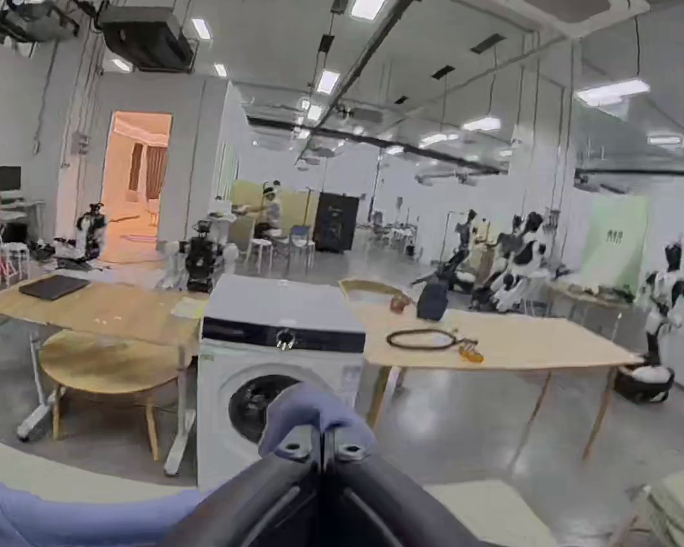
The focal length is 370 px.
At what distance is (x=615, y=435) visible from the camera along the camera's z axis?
221.2 cm

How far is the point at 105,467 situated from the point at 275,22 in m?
8.41

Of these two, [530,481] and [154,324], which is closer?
[154,324]

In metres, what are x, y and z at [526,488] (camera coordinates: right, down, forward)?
(1.065, 1.216, 1.698)

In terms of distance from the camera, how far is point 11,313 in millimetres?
1027

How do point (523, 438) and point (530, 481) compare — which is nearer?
point (530, 481)

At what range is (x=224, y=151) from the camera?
620.0 centimetres

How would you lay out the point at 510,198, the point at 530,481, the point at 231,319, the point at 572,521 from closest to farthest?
the point at 231,319 → the point at 572,521 → the point at 530,481 → the point at 510,198

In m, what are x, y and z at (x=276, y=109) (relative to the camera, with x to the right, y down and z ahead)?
(-1.511, -3.864, 7.958)

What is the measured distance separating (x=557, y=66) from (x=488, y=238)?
3686 mm

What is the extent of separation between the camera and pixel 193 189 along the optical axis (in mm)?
5690

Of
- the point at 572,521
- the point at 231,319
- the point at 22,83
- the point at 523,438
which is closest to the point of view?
the point at 231,319

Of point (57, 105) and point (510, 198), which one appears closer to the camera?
point (57, 105)

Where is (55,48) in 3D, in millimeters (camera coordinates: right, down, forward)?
(-4532, -3627, 3906)

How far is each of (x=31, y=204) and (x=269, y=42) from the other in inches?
248.95

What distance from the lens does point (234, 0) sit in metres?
5.87

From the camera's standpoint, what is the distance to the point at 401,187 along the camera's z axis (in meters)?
7.84

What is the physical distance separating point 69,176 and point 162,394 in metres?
4.85

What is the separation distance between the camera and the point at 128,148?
18.170ft

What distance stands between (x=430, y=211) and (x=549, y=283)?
3.83m

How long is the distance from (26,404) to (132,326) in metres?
1.15

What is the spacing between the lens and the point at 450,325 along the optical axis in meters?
1.88

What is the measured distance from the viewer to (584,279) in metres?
4.43
